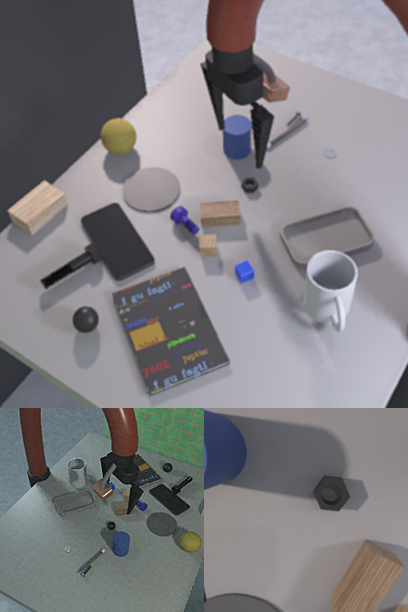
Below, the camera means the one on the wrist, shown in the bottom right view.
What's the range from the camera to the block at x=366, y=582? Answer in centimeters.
18.7 centimeters.

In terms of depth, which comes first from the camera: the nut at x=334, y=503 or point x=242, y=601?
The nut at x=334, y=503.

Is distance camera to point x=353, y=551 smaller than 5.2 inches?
No.

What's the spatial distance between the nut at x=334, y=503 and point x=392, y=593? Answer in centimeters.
11.1 centimeters.

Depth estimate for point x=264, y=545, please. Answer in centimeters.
21.3 centimeters.

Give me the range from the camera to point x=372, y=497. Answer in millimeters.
194 millimeters.

